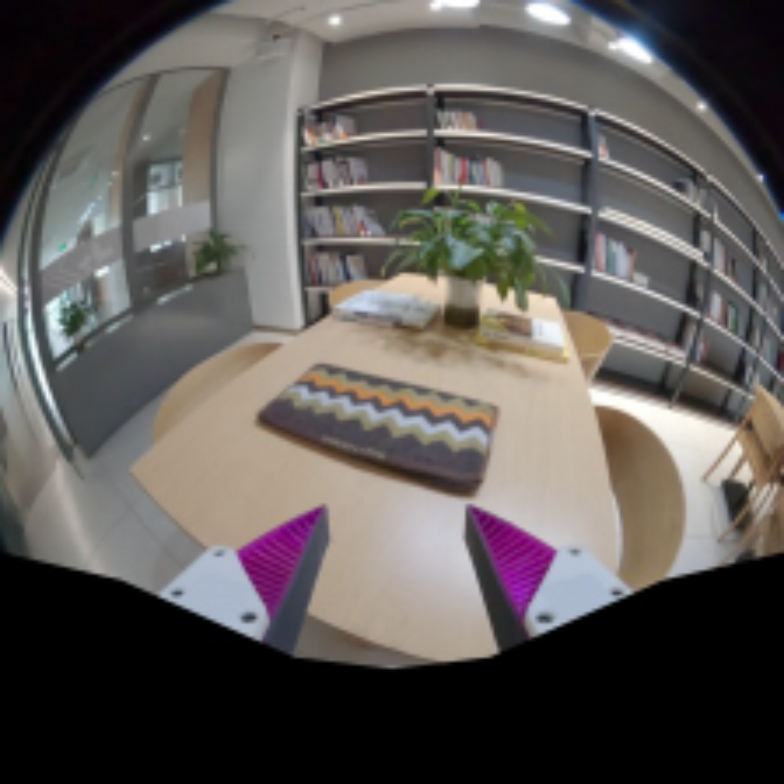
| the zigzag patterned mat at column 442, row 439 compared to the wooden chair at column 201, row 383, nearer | the zigzag patterned mat |
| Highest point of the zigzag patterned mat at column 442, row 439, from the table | 2.2 cm |
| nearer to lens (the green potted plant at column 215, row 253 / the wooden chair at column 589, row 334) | the wooden chair |
